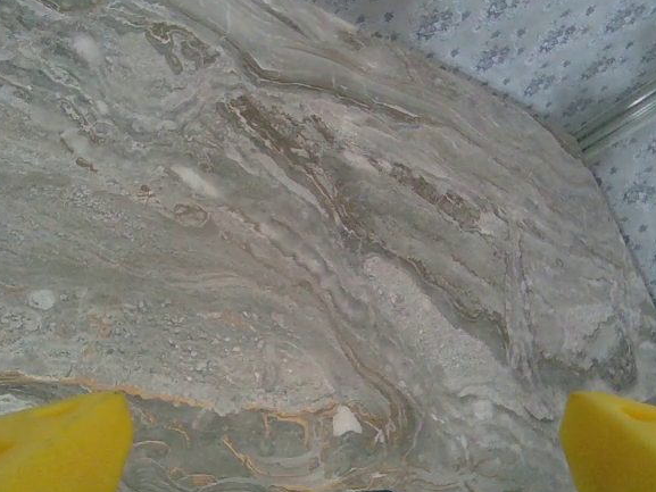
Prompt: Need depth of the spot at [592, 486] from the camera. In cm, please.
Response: The camera is 8.1 cm from the spot at [592, 486].

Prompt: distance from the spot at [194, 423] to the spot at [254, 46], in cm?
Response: About 30.6 cm.

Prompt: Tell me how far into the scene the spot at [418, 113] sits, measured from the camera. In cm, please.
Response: Around 49.3 cm.

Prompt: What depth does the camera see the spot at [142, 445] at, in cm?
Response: I'd say 21.0 cm.

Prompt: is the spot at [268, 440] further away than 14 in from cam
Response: No

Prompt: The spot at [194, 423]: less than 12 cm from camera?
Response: No

